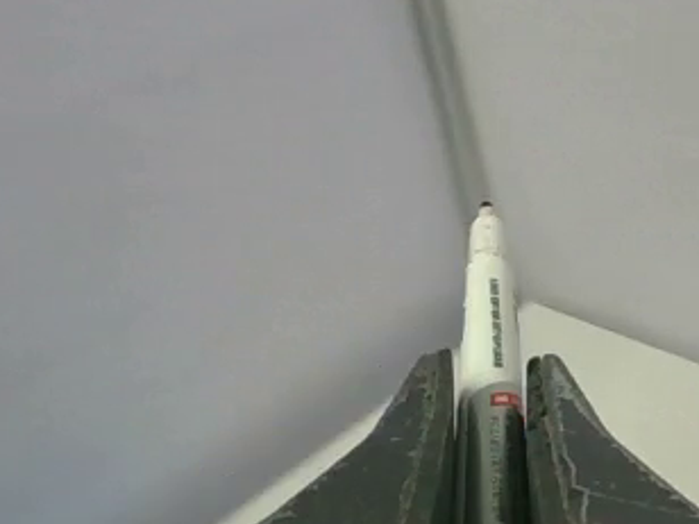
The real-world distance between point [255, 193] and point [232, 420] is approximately 22.2 cm.
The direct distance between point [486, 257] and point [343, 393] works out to 86.6 cm.
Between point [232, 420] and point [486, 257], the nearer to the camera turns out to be point [486, 257].
